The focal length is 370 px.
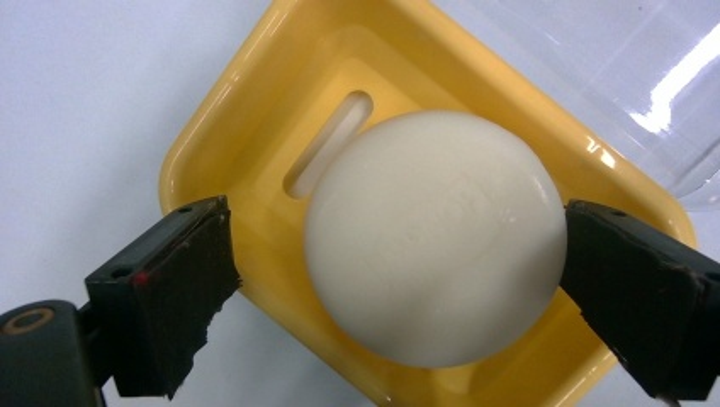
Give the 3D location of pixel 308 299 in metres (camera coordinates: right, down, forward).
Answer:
(-0.016, 0.030, 0.115)

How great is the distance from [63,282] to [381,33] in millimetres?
160

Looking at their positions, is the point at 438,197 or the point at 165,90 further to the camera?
the point at 165,90

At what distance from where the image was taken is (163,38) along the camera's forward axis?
0.445 feet

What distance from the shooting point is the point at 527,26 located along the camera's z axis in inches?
4.79

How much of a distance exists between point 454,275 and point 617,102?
0.294 feet

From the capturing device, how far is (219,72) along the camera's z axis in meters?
0.135

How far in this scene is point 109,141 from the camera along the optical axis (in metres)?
0.143

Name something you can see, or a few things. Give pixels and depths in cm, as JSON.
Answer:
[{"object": "yellow soap dish", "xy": [255, 128], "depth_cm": 11.5}]

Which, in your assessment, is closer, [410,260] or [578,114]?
[410,260]

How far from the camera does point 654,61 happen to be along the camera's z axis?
0.119 m

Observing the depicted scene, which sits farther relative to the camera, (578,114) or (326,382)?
(326,382)

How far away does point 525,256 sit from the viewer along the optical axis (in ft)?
0.262

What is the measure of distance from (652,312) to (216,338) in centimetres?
14.1

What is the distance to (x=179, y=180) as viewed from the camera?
0.330 ft

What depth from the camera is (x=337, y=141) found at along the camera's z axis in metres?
0.124

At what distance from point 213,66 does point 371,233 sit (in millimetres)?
94

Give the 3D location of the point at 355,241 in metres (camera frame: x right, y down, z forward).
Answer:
(-0.001, 0.009, 0.086)
